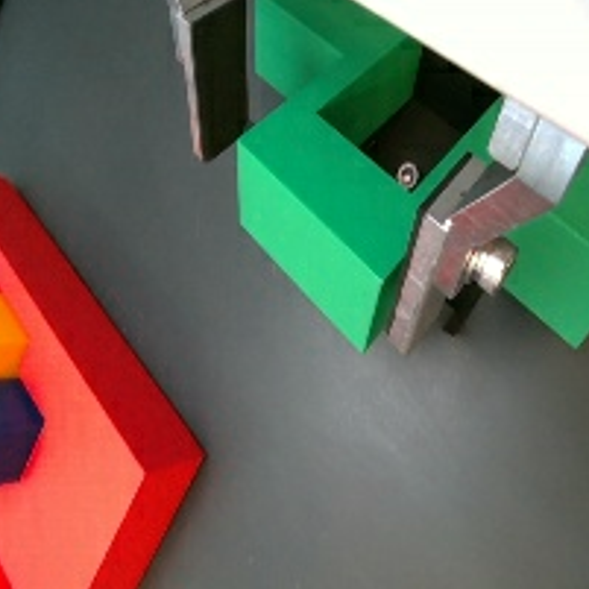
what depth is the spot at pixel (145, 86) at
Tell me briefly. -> It's 0.296 metres away.
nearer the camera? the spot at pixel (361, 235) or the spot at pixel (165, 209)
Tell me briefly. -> Pretty sure it's the spot at pixel (361, 235).
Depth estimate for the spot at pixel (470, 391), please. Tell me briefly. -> 0.206 metres.
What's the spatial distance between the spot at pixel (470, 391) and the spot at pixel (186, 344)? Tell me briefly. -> They're about 0.155 metres apart.
